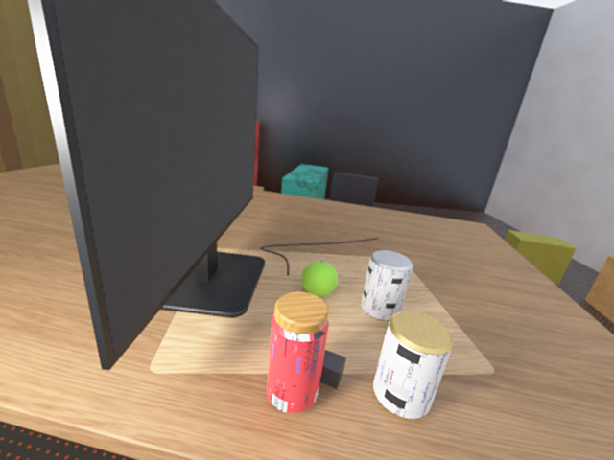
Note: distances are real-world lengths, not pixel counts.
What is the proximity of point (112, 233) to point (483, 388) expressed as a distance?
50.1 centimetres

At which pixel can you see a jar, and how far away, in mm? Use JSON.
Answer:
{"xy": [296, 351], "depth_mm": 315}

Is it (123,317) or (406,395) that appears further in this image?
(406,395)

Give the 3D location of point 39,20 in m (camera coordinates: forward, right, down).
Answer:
(0.180, -0.162, -0.127)

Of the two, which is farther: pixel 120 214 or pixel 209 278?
pixel 209 278

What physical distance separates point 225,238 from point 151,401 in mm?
482

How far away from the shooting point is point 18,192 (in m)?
0.958

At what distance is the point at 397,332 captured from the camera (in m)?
0.345

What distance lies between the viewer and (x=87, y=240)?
0.773 feet

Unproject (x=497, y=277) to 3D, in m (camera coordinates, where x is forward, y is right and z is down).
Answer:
(0.749, 0.479, 0.120)

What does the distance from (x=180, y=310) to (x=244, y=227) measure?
40.7 centimetres

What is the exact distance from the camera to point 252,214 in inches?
39.21

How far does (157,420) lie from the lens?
33.2 cm

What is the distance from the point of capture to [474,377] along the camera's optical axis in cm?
43.8

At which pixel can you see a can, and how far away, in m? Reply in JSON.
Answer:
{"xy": [386, 284], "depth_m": 0.508}

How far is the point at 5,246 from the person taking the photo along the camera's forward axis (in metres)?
0.639

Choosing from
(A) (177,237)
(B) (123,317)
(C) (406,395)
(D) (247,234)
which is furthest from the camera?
(D) (247,234)

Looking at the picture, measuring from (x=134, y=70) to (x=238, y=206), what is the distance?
0.439 metres

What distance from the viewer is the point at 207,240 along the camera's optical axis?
51.3cm
